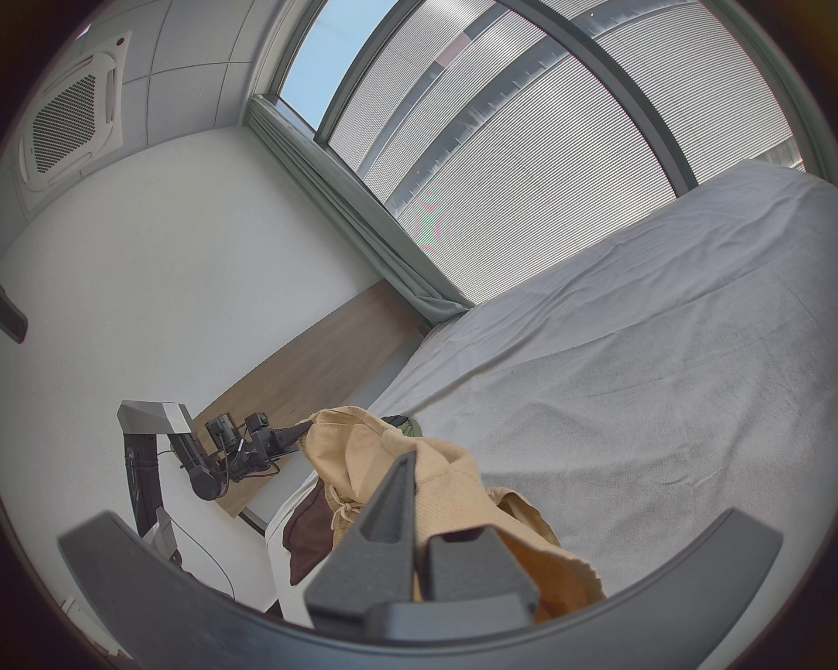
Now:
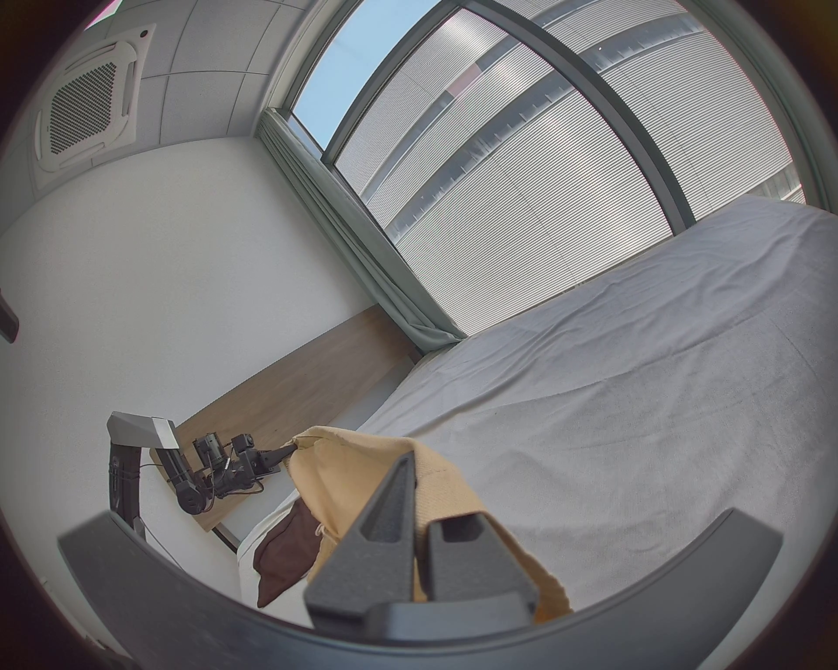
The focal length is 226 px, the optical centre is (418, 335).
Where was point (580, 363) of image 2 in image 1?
[592, 318]
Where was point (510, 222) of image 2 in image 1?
[513, 188]
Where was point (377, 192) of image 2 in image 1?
[373, 167]
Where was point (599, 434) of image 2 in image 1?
[616, 381]
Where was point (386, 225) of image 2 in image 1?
[385, 201]
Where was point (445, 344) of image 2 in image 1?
[454, 314]
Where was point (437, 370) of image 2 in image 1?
[449, 340]
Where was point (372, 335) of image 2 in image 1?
[380, 310]
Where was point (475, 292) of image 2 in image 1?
[480, 261]
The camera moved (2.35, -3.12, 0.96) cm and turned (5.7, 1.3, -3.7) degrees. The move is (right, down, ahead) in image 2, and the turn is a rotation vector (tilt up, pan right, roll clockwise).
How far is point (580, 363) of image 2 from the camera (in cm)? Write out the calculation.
In image 1: (592, 318)
Lens distortion: too large to triangulate
Depth ≈ 44.2 cm
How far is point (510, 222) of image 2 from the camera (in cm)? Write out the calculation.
In image 1: (513, 188)
Lens distortion: too large to triangulate
Depth ≈ 99.1 cm
